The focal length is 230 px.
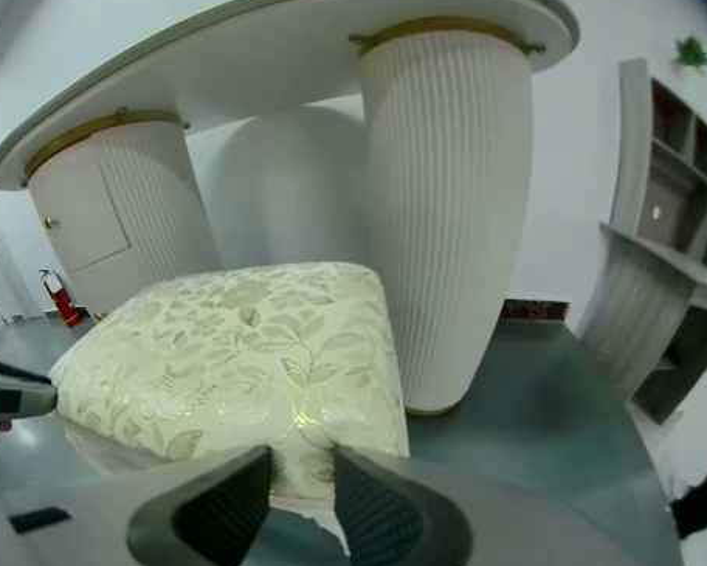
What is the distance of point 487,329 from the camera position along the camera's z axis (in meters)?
0.424

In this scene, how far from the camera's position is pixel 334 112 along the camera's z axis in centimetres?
63.5

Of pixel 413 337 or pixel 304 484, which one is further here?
pixel 413 337

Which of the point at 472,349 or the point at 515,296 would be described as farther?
the point at 515,296

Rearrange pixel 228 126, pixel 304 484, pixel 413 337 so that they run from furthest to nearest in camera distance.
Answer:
pixel 228 126
pixel 413 337
pixel 304 484

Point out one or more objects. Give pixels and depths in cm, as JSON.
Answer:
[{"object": "stool", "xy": [245, 346], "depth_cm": 12.2}]

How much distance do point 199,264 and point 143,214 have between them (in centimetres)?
16.6

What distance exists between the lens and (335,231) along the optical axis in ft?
2.592

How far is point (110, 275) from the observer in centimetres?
30.7

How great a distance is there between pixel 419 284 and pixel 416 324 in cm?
7.6

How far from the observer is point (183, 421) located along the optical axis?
0.284 ft

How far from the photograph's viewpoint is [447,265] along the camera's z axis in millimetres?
356

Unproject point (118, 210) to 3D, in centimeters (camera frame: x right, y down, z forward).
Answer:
(-40.4, -15.6, 29.1)

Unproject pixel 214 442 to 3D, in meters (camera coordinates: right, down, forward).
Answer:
(-0.067, 0.078, 0.084)

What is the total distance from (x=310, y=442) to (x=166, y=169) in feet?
1.759

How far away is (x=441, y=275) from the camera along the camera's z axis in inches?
14.32

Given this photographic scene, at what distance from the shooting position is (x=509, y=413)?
51.4 centimetres

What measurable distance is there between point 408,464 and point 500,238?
1.157 feet
